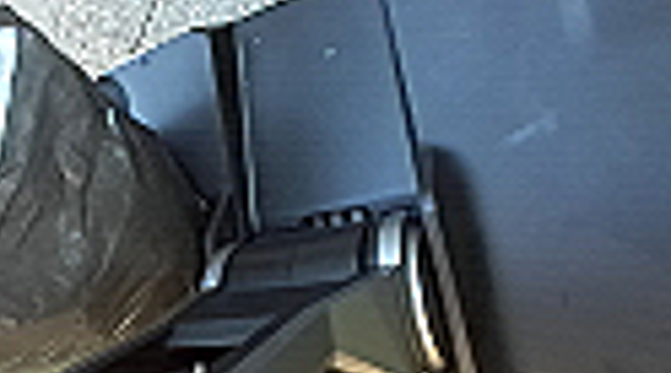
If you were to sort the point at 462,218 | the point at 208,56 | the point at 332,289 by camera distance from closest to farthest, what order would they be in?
the point at 332,289 → the point at 462,218 → the point at 208,56

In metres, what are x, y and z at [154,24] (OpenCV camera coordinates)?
(-0.325, -0.292, 0.842)

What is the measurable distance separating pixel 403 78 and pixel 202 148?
0.220 m

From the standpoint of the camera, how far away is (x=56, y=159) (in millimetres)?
326

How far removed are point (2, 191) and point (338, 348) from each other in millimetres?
233

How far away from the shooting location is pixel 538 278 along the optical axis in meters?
0.388

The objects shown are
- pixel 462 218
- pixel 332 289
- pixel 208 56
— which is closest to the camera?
pixel 332 289

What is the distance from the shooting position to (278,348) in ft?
0.731

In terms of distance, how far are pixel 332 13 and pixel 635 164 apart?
0.932ft

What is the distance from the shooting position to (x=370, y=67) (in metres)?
0.455

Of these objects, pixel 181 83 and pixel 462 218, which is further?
pixel 181 83

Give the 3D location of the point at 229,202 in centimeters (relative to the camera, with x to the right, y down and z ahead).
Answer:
(-10.7, 1.6, 48.9)

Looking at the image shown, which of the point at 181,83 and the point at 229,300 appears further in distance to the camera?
the point at 181,83

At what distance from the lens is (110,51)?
0.889 m

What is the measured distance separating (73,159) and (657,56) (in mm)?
422

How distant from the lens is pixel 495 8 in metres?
0.398

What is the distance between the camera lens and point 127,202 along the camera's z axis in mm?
365

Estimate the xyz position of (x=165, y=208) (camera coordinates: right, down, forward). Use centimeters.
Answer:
(-14.6, 1.9, 41.0)

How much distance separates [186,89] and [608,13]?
0.391 metres

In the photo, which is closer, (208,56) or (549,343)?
(549,343)

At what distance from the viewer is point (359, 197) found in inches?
18.15

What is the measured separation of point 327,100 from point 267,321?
0.874 feet

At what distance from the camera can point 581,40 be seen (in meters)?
0.379
